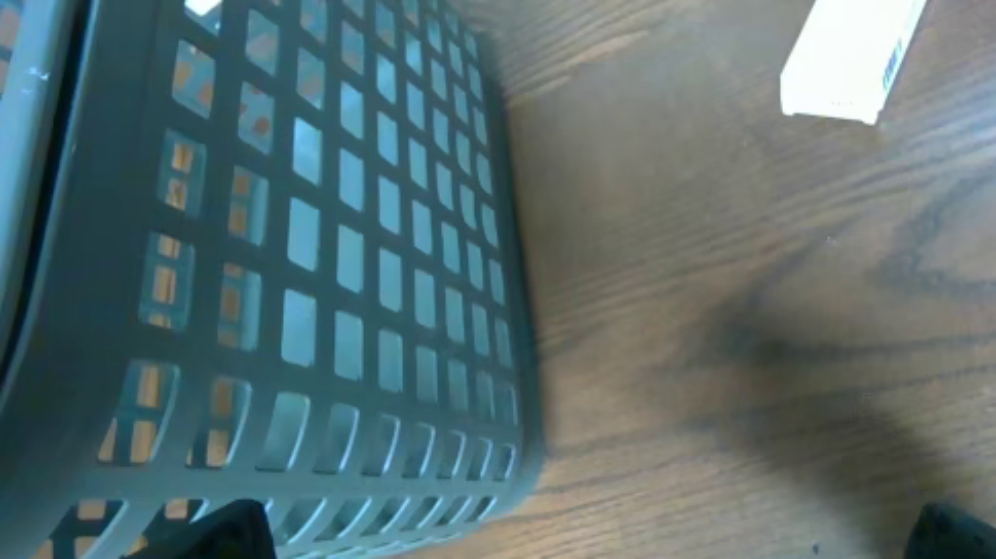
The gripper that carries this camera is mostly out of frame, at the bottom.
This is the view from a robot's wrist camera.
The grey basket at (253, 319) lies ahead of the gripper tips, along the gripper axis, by 101 millimetres.
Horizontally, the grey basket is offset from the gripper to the left.
